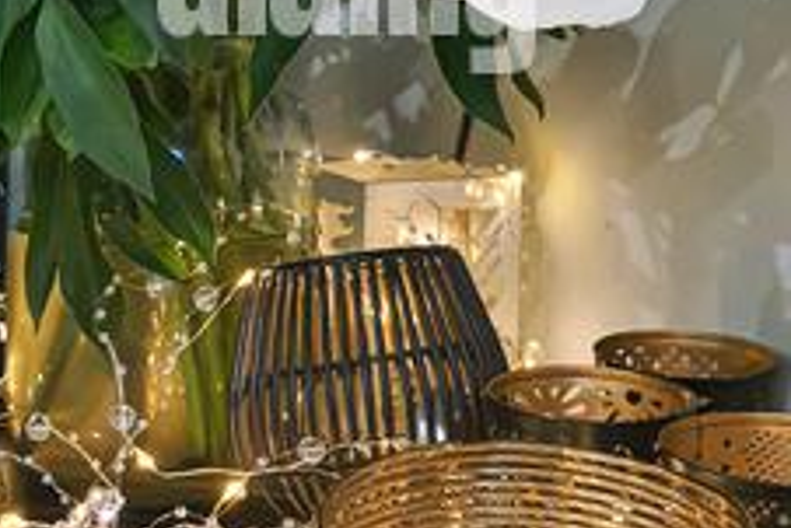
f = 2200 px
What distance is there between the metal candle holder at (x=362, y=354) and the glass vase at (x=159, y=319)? That's roughly 11.7 cm.
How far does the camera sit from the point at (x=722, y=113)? 104.9 cm or so.
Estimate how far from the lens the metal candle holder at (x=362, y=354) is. About 94.7 cm from the camera.
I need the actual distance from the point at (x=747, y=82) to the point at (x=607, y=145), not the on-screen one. ~13.0 cm
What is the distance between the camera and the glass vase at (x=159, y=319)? The camera is 101.7 cm from the glass vase at (x=159, y=319).
